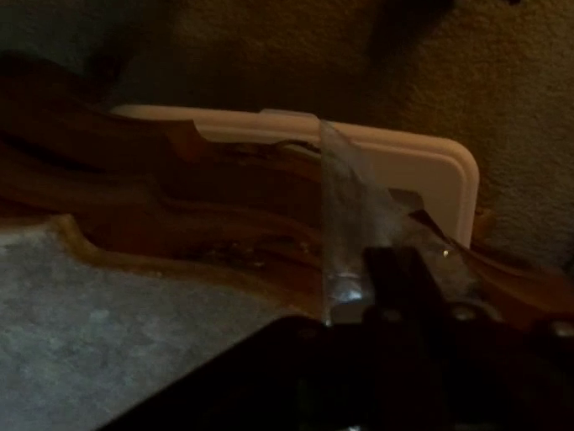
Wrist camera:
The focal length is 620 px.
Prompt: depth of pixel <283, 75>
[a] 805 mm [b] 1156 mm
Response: [a] 805 mm

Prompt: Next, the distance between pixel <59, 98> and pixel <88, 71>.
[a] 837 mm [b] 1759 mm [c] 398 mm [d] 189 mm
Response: [c] 398 mm

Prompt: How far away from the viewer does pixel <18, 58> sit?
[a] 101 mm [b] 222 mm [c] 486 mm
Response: [c] 486 mm

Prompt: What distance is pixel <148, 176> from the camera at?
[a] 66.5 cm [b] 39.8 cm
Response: [b] 39.8 cm

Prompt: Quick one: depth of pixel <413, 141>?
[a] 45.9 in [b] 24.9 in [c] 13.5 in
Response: [b] 24.9 in

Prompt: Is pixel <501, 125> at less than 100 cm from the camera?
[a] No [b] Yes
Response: [b] Yes

